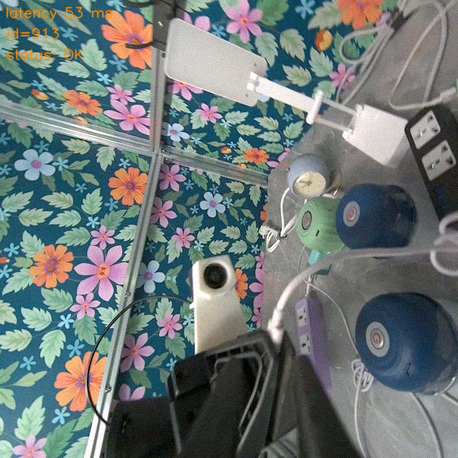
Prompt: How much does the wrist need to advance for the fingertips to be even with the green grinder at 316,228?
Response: 28.1 centimeters

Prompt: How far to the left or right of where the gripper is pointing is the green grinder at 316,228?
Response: 8.2 centimeters to the right

